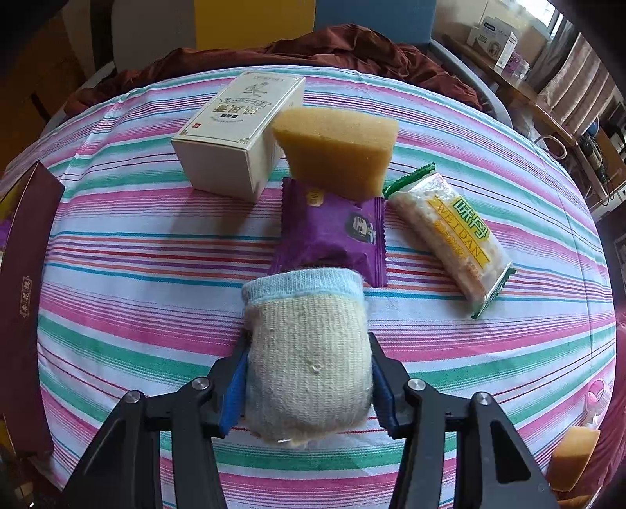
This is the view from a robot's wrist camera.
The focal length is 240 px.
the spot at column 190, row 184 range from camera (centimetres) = 15.2
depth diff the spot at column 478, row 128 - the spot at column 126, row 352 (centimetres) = 10.3
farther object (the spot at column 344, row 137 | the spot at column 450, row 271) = spot at column 450, row 271
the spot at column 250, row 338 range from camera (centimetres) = 10.3
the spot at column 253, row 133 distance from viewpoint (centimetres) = 10.9
